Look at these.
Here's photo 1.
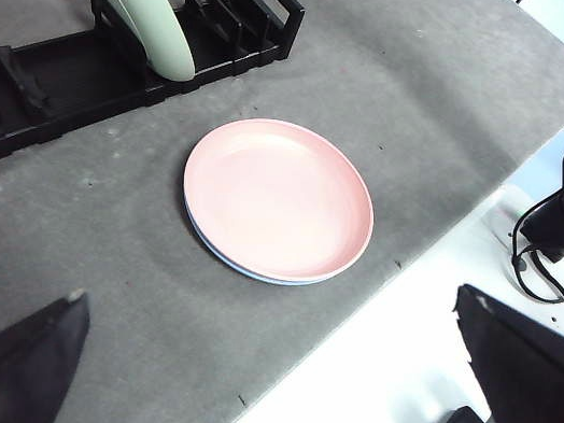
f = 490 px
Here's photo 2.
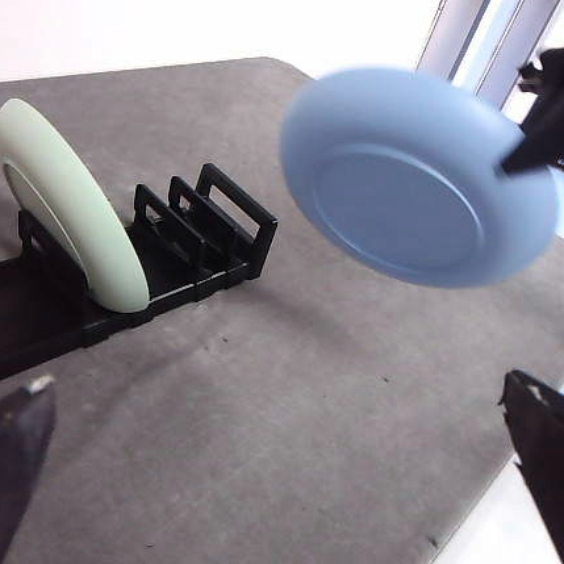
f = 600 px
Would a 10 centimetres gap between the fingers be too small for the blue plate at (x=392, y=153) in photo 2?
Yes.
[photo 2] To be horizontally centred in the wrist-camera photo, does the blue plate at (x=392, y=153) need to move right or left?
Left.
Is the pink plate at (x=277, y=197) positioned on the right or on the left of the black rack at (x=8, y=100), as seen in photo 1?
Right.
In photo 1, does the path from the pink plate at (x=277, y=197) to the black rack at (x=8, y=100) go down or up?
Up.
